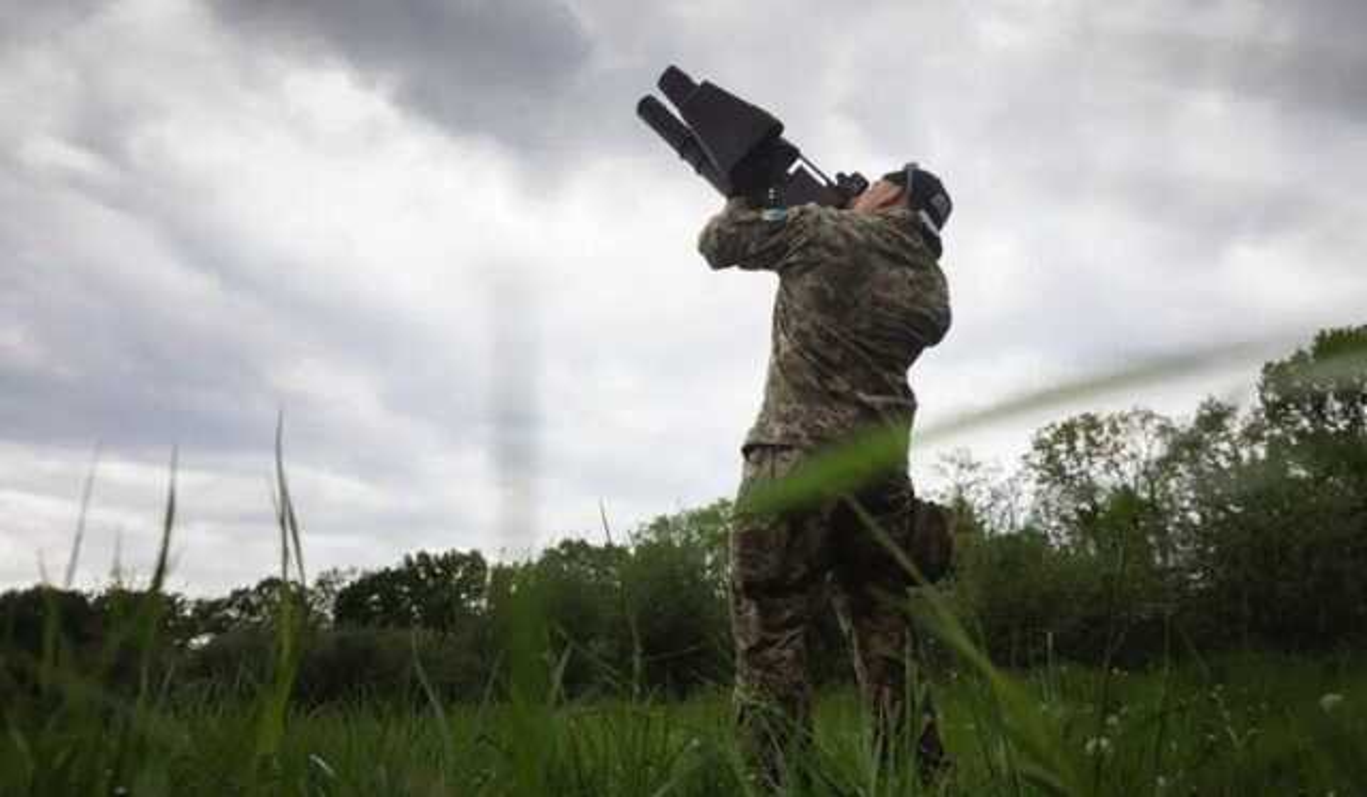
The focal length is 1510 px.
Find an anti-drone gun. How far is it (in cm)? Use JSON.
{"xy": [740, 146], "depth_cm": 470.1}
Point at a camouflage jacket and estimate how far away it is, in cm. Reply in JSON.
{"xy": [836, 315], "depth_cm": 429.2}
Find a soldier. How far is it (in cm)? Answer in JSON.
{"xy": [819, 409], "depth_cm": 421.4}
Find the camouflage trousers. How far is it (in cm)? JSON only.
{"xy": [791, 605], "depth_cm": 412.8}
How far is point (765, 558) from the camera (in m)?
4.074
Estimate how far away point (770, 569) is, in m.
4.069
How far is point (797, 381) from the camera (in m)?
4.274
